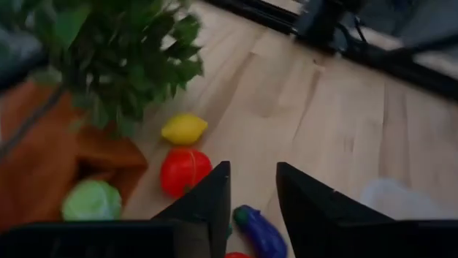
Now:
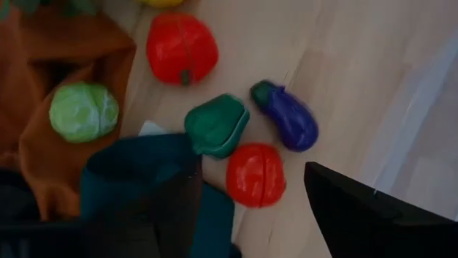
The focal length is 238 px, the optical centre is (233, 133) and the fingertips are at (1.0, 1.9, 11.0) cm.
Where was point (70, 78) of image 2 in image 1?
[94, 177]
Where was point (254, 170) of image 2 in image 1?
out of view
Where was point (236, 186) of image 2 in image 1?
out of view
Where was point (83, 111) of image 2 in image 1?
[98, 202]
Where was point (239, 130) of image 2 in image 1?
[222, 241]
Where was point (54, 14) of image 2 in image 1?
[103, 134]
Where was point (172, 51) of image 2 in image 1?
[182, 169]
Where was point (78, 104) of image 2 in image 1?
[96, 196]
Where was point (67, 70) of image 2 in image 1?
[92, 171]
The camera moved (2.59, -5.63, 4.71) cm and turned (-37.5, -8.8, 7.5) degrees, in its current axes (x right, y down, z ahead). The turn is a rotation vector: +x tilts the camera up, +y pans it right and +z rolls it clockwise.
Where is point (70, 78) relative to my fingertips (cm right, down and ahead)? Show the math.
In image 1: (94, 177)
Lens distortion: small
With the camera's turn undone = (94, 177) rotated by (37.5, 8.8, -7.5) degrees = (128, 31)
Parallax in x = 128 − 70 = 58 px
Pixels from centre = 128 − 233 = -105 px
Depth = (focal length × move right − pixels from centre × move ahead) ÷ parallax = (238 × 2.59 − (-105) × 4.71) ÷ 58 = (616.42 − (-494.55)) ÷ 58 = 1110.97 ÷ 58 = 19.2 cm
Right of the camera ≈ -13.4 cm
Down from the camera ≈ -4.5 cm
From the fingertips = (right, down, depth) − fingertips = (-13.4, -4.5, 19.2) − (1.0, 1.9, 11.0) = (-14.4, -6.4, 8.2) cm
Between the fingers? no
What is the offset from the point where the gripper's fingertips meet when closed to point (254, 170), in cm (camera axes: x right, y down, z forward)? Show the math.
In image 1: out of view, so can't triangulate
Estimated depth ≈ 17.9 cm
Right of the camera = (x − centre x) × depth ÷ focal length = (254 − 233) × 17.9 ÷ 238 = 1.6 cm
Down from the camera = (y − centre y) × depth ÷ focal length = (170 − 133) × 17.9 ÷ 238 = 2.8 cm
From the fingertips = (right, down, depth) − fingertips = (1.6, 2.8, 17.9) − (1.0, 1.9, 11.0) = (0.6, 0.9, 6.9) cm
Between the fingers? no
